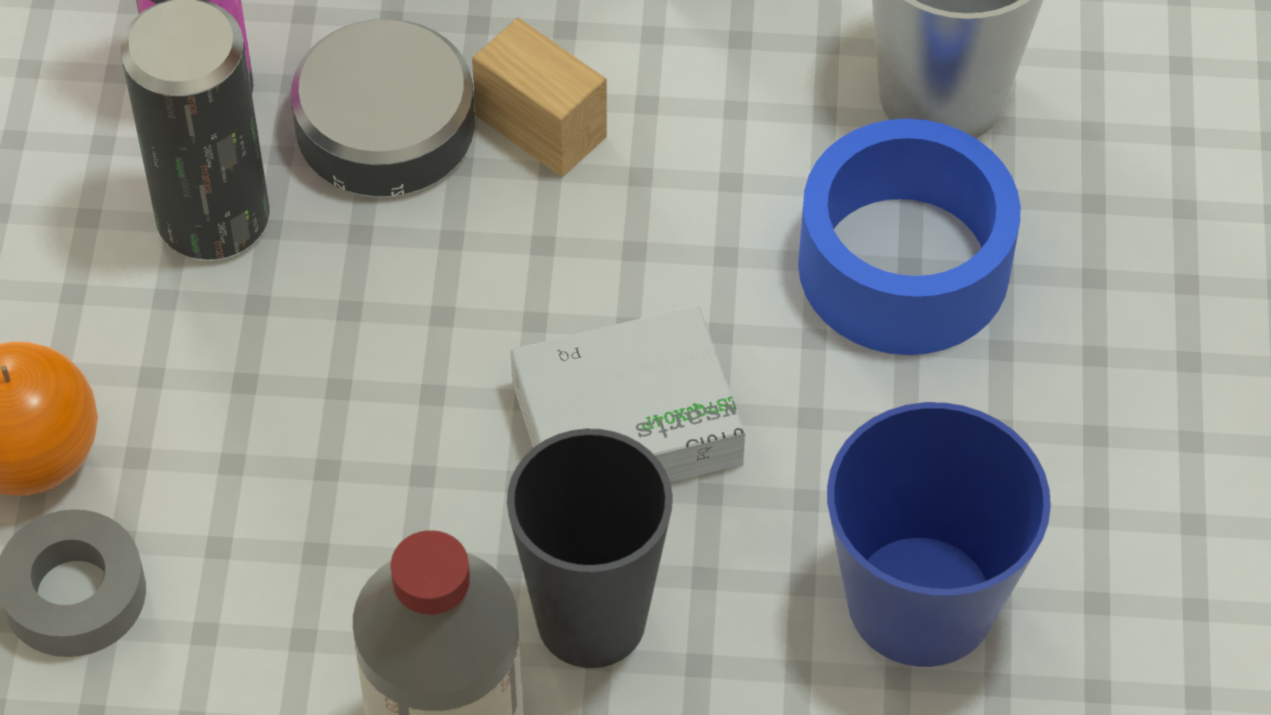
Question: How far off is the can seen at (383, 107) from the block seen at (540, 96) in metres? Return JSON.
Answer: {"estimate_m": 0.07}

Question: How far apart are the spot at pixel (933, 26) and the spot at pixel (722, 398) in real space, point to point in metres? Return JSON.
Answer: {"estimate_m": 0.19}

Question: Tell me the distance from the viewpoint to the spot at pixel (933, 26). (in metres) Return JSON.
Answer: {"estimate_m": 1.44}

